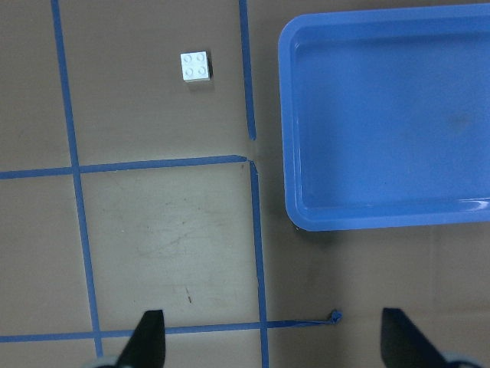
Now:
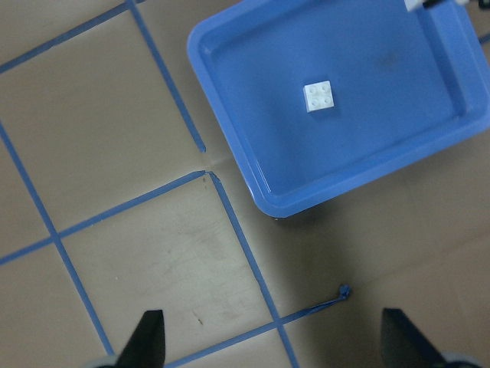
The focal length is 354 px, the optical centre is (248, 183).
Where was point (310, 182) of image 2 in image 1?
[343, 205]
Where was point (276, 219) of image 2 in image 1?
[297, 229]
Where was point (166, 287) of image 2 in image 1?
[168, 256]
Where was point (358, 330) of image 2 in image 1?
[334, 356]
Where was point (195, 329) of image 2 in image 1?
[182, 304]
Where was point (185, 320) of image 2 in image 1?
[175, 293]
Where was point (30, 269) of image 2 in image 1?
[39, 192]
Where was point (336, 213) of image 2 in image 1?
[356, 243]
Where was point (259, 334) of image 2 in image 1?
[240, 329]
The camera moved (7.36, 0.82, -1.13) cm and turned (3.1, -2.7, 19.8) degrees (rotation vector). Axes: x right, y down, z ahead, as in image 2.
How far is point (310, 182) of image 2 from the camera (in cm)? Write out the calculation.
Same point in image 1: (343, 205)
Lens distortion: small
With the camera's turn undone = (343, 205) rotated by (-3.1, 2.7, -19.8) degrees = (366, 187)
Parallax in x = 366 − 310 = 56 px
Pixels from centre = 366 − 248 = 118 px
Depth = (focal length × move right − pixels from centre × move ahead) / parallax = (354 × 7.36 − 118 × (-1.13)) / 56 = (2605.44 − (-133.34)) / 56 = 2738.78 / 56 = 48.9 cm
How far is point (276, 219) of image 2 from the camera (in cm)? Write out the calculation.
Same point in image 1: (297, 229)
Lens distortion: small
With the camera's turn undone = (297, 229) rotated by (-3.1, 2.7, -19.8) degrees = (330, 226)
Parallax in x = 330 − 276 = 54 px
Pixels from centre = 330 − 248 = 82 px
Depth = (focal length × move right − pixels from centre × move ahead) / parallax = (354 × 7.36 − 82 × (-1.13)) / 54 = (2605.44 − (-92.66)) / 54 = 2698.1 / 54 = 50.0 cm
